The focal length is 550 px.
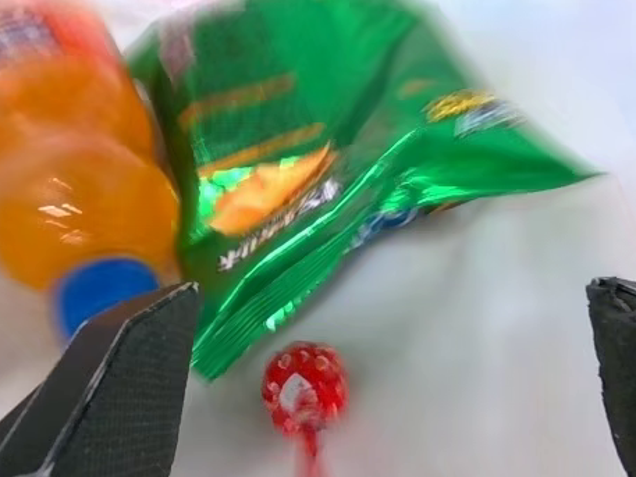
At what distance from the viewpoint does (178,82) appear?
0.196m

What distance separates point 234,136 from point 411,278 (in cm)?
7.7

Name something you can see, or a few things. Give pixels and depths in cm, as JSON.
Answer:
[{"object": "orange drink bottle", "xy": [73, 188], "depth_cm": 15.1}, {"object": "red lollipop", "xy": [305, 388], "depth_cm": 15.8}, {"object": "green snack packet", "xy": [322, 173], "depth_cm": 17.2}]

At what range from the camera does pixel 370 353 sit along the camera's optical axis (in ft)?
0.558

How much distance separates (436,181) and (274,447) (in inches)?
3.70

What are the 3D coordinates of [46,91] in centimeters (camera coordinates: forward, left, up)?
(17.0, 8.2, 4.5)

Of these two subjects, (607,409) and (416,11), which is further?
(416,11)

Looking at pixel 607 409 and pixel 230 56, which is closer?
pixel 607 409

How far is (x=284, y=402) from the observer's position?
0.511 ft

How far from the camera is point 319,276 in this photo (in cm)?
16.9

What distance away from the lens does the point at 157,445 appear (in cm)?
7.9

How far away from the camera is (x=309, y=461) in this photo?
146 millimetres

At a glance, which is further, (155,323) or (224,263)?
(224,263)

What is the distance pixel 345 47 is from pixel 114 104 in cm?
8.4

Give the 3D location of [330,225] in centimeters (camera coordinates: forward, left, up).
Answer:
(16.2, -0.4, 0.4)

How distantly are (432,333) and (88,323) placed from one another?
4.80 inches

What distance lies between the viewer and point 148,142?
18.3 centimetres

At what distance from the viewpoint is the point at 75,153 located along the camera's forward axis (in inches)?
6.09
